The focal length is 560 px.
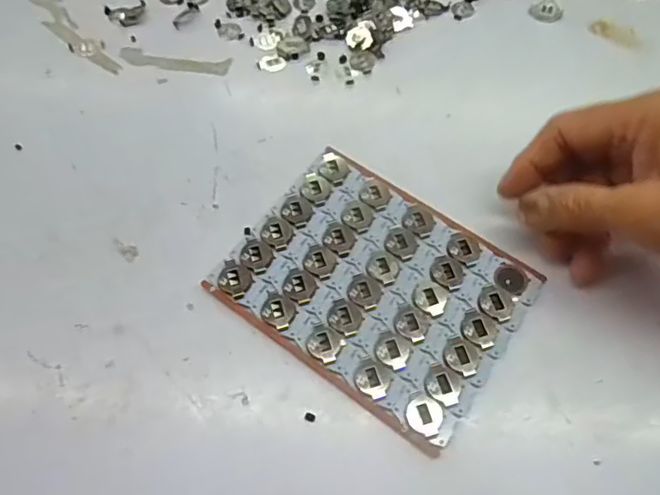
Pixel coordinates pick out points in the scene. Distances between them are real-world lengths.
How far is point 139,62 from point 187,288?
173 mm

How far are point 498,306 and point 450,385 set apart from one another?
0.170ft

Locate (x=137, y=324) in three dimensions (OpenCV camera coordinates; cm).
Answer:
(-10.2, 4.1, 29.8)

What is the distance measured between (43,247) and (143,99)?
0.11m

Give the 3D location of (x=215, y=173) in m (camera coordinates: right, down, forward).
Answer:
(-0.070, -0.045, 0.340)

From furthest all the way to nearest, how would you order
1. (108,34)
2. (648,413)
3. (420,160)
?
(108,34)
(420,160)
(648,413)

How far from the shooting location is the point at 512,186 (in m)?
0.31

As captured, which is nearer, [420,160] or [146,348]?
[146,348]

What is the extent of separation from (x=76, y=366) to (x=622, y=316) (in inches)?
11.37

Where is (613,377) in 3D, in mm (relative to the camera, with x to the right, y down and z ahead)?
(145, 67, 286)

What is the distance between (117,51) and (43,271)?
16.5 centimetres

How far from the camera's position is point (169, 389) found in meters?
0.28

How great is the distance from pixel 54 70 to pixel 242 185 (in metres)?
0.16

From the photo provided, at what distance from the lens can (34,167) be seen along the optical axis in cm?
34.0

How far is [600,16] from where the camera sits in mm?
401

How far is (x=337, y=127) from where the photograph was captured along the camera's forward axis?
359 mm

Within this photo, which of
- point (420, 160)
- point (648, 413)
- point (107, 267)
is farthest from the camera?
point (420, 160)

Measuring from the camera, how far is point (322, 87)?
37.0cm

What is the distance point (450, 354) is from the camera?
0.28 m

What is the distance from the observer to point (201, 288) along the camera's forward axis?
0.30 meters

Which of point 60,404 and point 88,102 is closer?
point 60,404

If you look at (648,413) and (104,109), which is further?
(104,109)

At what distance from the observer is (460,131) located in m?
0.36
